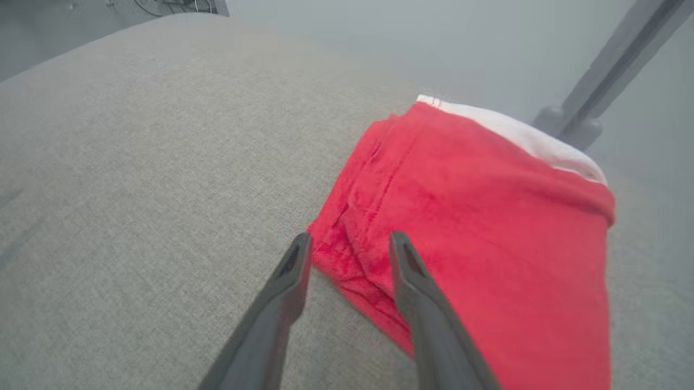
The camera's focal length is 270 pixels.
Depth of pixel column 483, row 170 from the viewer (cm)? 15.8
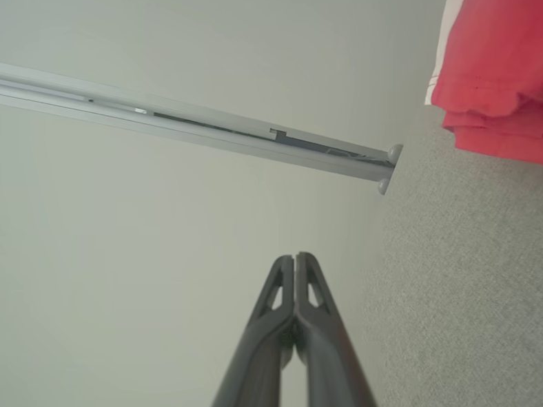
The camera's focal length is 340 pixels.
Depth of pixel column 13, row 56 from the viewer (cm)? 68.9
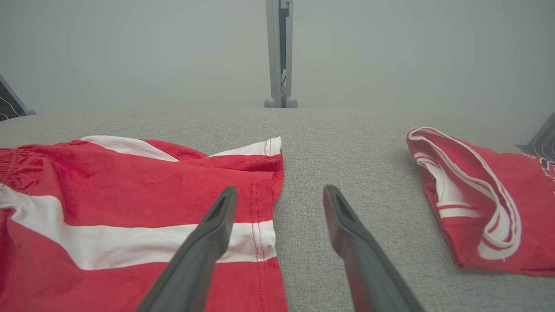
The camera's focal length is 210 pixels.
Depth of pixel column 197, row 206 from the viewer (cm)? 17.7
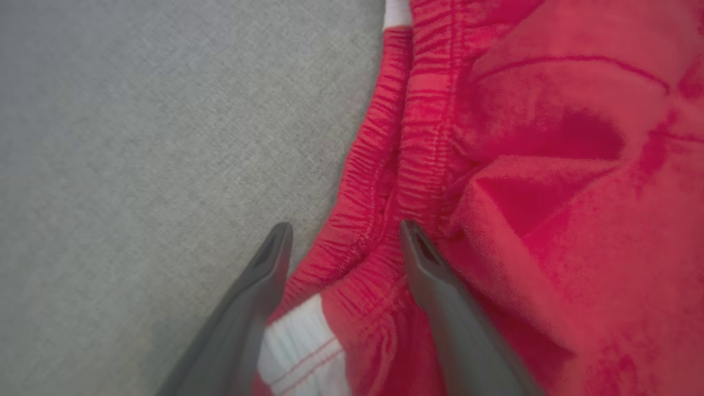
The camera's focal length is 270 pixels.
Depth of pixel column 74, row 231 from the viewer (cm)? 10.7
